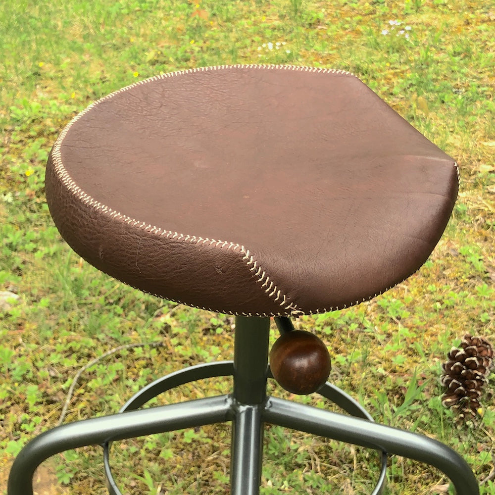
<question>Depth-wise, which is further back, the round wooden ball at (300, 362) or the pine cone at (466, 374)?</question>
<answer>pine cone</answer>
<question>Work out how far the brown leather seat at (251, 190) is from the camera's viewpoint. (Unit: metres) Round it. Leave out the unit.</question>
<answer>0.85</answer>
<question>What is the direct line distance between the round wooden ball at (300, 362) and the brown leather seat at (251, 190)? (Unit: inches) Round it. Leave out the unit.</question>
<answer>6</answer>
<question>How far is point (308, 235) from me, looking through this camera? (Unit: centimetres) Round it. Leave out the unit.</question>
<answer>80</answer>
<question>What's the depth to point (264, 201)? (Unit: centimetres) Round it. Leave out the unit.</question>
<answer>84</answer>
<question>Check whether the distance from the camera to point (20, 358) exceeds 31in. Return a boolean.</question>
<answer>True</answer>
